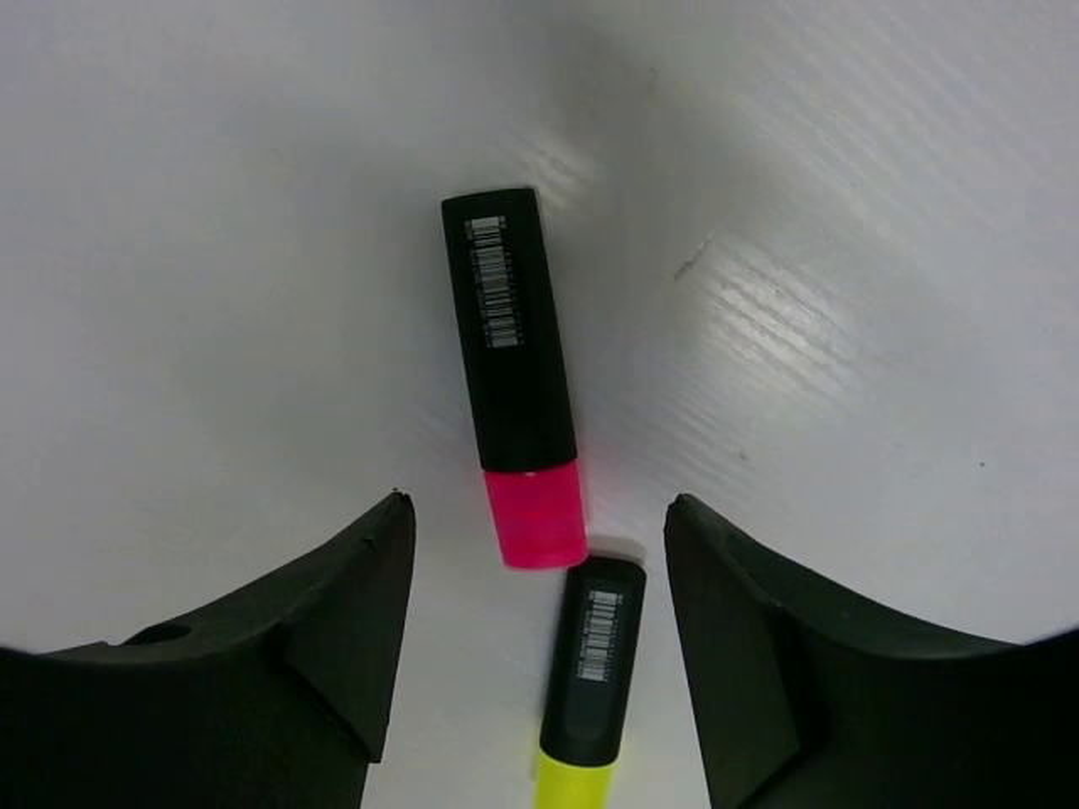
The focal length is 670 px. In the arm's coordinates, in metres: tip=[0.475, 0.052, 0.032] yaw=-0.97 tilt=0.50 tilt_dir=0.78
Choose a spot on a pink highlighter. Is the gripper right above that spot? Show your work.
Pink highlighter: at (515, 388)
Where the gripper would land: (551, 451)
Gap right in the picture ≈ -0.010 m
Gap up in the picture ≈ 0.018 m
Picture right, in the arm's axes = (cos(yaw), sin(yaw)) = (cos(-0.97), sin(-0.97)) = (0.565, -0.825)
Picture up, in the arm's axes = (-sin(yaw), cos(yaw)) = (0.825, 0.565)
Move = gap right * picture right + gap up * picture up = -0.010 * (0.565, -0.825) + 0.018 * (0.825, 0.565) = (0.009, 0.018) m
Target = tip + move = (0.475, 0.052) + (0.009, 0.018) = (0.484, 0.070) m
Distance to move = sqrt(0.009^2 + 0.018^2) = 0.02012 m
Lined up (within 0.02 m)? 0.02012 >= 0.02, so no
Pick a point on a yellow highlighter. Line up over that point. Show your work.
Yellow highlighter: at (582, 675)
Where the gripper would land: (551, 451)
Gap right in the picture ≈ 0.010 m
Gap up in the picture ≈ -0.079 m
Picture right, in the arm's axes = (cos(yaw), sin(yaw)) = (cos(-0.97), sin(-0.97)) = (0.565, -0.825)
Picture up, in the arm's axes = (-sin(yaw), cos(yaw)) = (0.825, 0.565)
Move = gap right * picture right + gap up * picture up = 0.010 * (0.565, -0.825) + (-0.079) * (0.825, 0.565) = (-0.060, -0.053) m
Target = tip + move = (0.475, 0.052) + (-0.060, -0.053) = (0.415, -0.001) m
Distance to move = sqrt((-0.060)^2 + (-0.053)^2) = 0.080 m
Lined up to begin with (within 0.02 m)? 0.080 >= 0.02, so no
